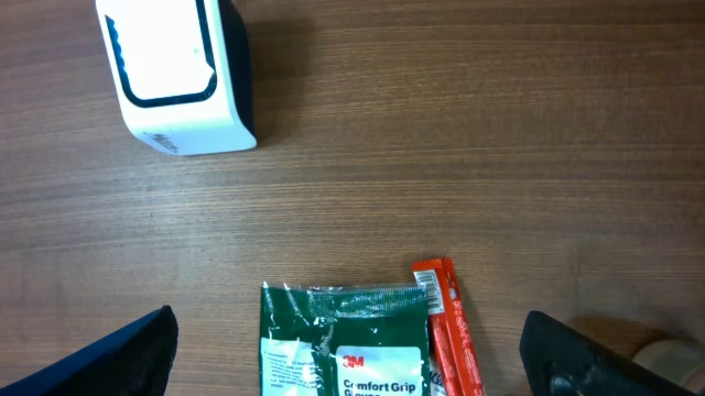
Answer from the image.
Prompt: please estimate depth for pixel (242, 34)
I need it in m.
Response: 0.291 meters

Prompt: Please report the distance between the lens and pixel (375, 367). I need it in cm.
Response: 24.8 centimeters

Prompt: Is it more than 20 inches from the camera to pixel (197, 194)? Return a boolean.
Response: false

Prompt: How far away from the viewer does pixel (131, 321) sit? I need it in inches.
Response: 12.3 inches

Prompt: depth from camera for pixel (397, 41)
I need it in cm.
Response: 30.0 centimeters

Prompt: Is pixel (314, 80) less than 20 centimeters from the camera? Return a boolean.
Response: false

